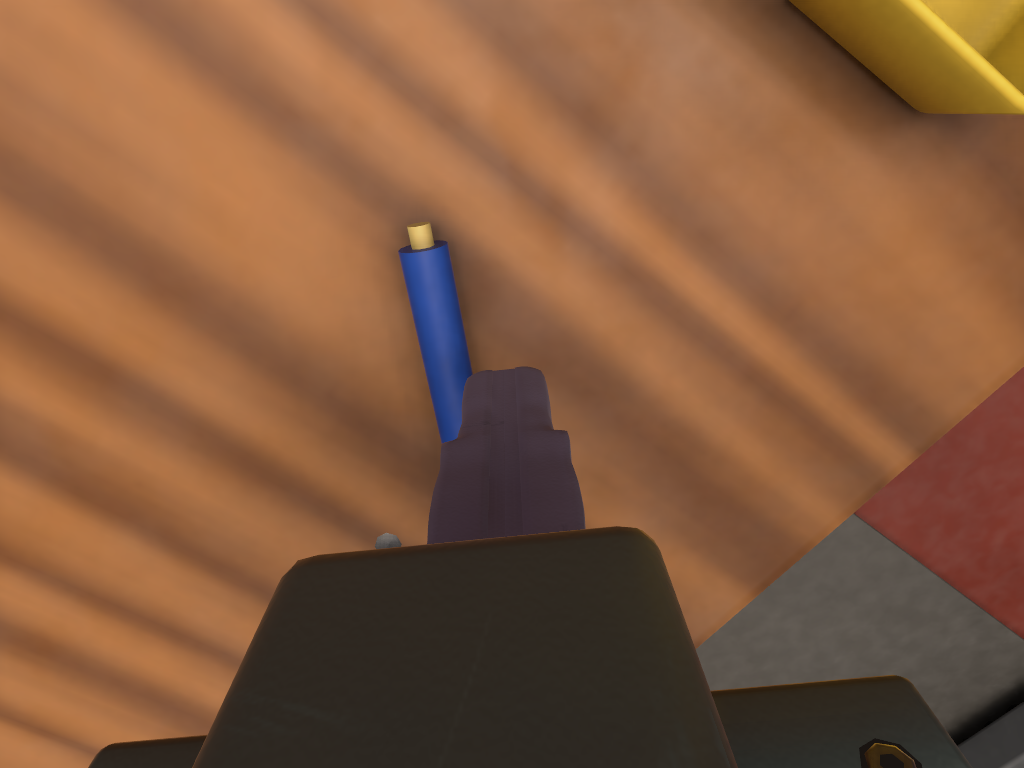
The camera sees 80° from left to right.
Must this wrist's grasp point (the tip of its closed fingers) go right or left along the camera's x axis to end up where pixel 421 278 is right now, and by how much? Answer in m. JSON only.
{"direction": "left", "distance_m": 0.027}

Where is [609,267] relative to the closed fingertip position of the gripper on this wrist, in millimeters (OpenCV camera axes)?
(35, -43, 38)

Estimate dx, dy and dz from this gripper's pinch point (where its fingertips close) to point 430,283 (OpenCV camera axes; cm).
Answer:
(-2.4, -3.5, 2.2)

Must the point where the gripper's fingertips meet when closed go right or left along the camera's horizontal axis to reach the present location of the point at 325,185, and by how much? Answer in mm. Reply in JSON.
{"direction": "left", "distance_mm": 58}

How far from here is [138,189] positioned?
191mm

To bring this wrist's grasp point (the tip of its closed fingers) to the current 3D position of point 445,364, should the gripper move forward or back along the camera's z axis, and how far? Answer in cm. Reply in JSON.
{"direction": "forward", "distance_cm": 3.3}

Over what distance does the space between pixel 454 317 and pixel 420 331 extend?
0.040 ft

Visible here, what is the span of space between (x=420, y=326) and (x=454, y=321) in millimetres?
11

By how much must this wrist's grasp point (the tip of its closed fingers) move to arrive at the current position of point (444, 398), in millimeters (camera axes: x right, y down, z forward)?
(-22, 2, 39)

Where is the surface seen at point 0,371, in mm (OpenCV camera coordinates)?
(-181, -4, 214)

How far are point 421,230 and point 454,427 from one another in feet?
0.223

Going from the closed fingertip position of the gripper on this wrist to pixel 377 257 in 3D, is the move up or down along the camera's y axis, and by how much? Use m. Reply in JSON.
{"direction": "up", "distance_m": 0.046}

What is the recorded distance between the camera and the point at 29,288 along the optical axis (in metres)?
0.202

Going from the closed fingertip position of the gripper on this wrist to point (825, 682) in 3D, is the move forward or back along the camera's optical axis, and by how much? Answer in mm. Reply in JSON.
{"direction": "back", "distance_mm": 110}

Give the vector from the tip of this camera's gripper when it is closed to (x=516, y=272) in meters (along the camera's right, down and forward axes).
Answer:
(0.003, -0.041, 0.037)

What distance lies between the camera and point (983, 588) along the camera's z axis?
1.302 meters

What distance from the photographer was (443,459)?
0.408 feet

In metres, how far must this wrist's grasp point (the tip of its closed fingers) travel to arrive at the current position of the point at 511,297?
0.053

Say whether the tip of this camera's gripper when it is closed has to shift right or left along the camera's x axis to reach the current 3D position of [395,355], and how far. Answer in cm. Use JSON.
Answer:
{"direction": "left", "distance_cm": 4.0}

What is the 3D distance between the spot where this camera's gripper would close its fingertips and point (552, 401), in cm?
6.1
